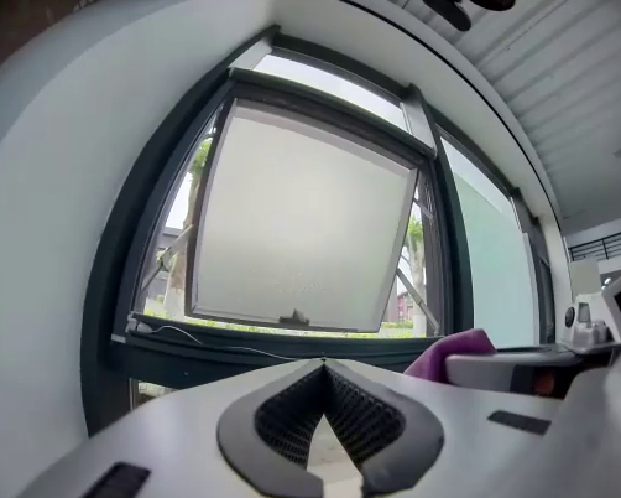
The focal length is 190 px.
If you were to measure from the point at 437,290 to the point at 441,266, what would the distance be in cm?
7.7

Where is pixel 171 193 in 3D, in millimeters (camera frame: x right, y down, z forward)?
(-303, -125, 358)

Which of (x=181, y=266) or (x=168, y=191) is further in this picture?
(x=181, y=266)

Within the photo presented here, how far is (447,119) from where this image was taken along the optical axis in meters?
1.051

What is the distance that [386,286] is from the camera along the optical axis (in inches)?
28.94

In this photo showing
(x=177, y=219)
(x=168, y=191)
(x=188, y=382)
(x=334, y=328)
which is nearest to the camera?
(x=188, y=382)

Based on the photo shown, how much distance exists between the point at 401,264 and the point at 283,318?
520 millimetres

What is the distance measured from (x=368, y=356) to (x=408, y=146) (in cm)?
74.3

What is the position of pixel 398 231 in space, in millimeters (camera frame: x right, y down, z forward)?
(369, -81, 736)

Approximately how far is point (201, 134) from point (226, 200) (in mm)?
220

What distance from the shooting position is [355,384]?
70 millimetres

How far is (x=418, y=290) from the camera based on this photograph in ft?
1.999

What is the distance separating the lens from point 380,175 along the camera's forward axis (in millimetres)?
710

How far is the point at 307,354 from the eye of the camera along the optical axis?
309 mm

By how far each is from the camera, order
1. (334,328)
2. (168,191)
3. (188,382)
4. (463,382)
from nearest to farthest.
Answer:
(463,382), (188,382), (168,191), (334,328)

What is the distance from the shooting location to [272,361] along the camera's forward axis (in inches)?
11.38

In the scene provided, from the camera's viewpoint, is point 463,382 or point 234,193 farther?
point 234,193

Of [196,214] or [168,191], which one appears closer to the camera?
[168,191]

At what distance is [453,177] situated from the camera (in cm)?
62.0

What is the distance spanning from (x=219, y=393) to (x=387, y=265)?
2.494 feet

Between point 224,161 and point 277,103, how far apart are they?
26.1 centimetres

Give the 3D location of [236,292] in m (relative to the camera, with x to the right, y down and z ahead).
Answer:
(-0.251, 0.145, 0.604)

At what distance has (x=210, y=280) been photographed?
0.584 meters
